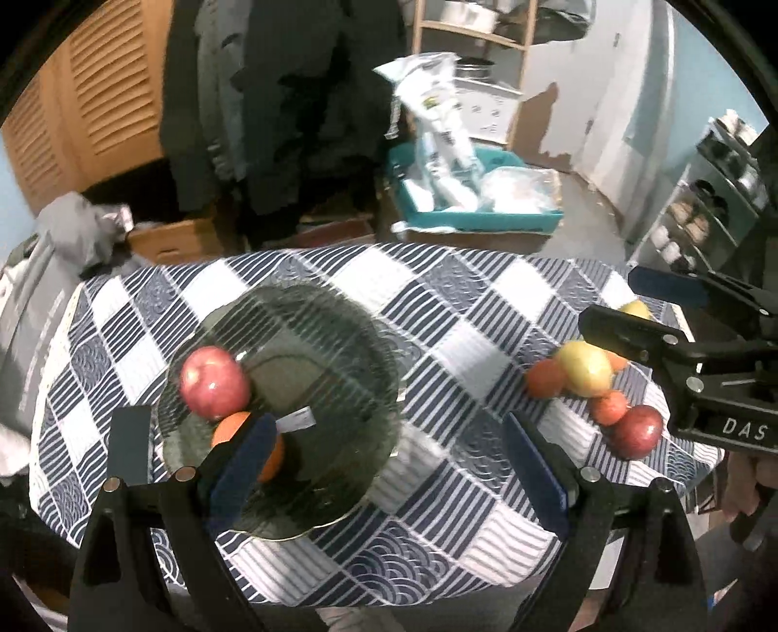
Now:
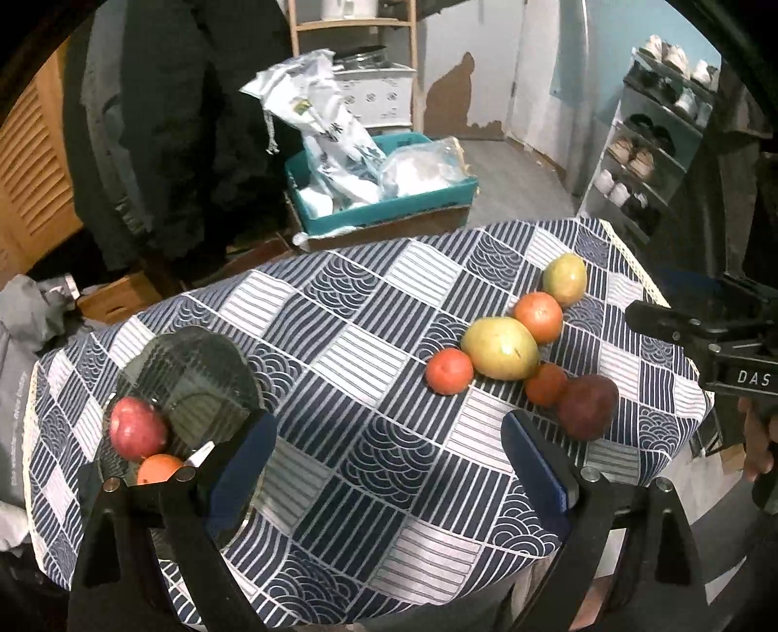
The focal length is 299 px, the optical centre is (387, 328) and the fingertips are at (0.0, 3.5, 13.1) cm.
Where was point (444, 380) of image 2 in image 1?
[539, 387]
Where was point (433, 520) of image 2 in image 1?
[516, 507]
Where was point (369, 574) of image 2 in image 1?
[462, 552]
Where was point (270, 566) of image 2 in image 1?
[354, 542]
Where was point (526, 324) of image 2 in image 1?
[605, 353]
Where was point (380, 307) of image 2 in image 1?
[488, 310]
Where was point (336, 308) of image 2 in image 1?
[452, 302]
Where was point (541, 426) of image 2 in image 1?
[600, 442]
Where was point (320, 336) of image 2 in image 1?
[438, 324]
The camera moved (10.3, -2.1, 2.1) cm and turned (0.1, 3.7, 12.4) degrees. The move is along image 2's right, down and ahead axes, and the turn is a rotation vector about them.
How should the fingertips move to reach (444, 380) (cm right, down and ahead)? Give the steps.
Same point in image 1: (539, 387)
Lens distortion: too large to triangulate
Depth by eye ≈ 26.6 cm
Right of the camera ≈ 5.3 cm
Down from the camera ≈ 4.8 cm
From the fingertips = (right, down, depth) − fingertips = (5.3, 4.8, 26.6) − (0.0, 3.5, 13.1) = (5.3, 1.3, 13.5) cm
Would closing now pinch that exact spot? no
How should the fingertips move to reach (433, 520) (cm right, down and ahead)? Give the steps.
Same point in image 1: (516, 507)
Lens distortion: too large to triangulate
Depth by eye ≈ 21.4 cm
Right of the camera ≈ 3.9 cm
Down from the camera ≈ 16.4 cm
From the fingertips = (right, down, depth) − fingertips = (3.9, 16.4, 21.4) − (0.0, 3.5, 13.1) = (3.9, 12.9, 8.3) cm
Would closing now pinch that exact spot? no
